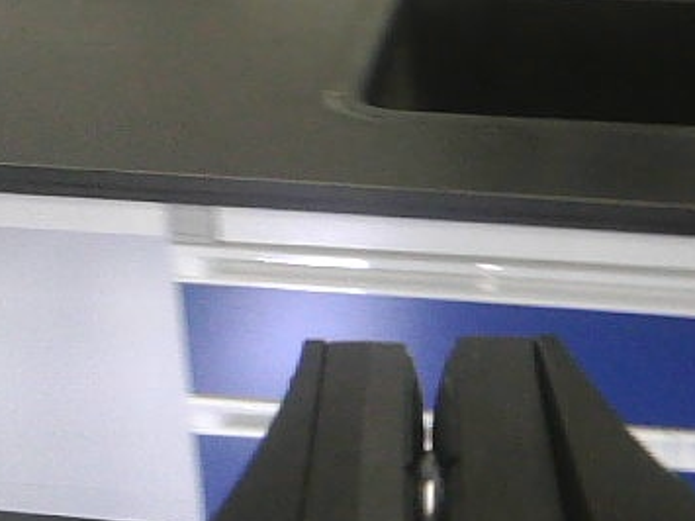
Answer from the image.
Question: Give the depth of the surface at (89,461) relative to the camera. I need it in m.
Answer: 1.303 meters.

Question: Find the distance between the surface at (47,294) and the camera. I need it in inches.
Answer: 47.4 inches.

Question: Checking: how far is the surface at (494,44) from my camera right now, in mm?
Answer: 1130 millimeters.

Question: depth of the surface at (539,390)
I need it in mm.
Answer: 110 millimeters.

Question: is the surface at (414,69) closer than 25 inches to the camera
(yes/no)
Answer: No.

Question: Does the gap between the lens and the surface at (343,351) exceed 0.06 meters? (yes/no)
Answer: Yes.

